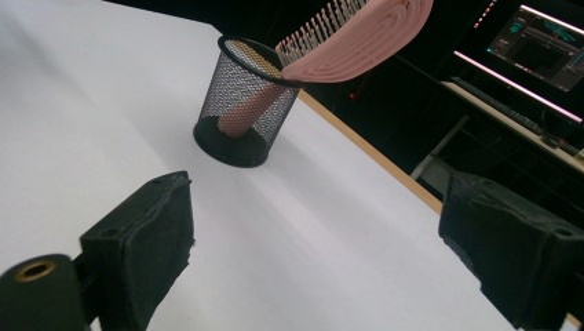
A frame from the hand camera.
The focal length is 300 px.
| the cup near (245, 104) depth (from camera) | 26.0 centimetres |
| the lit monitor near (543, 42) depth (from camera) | 124.9 centimetres |
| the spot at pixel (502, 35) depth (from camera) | 132.2 centimetres |
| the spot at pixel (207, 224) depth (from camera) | 22.7 centimetres |
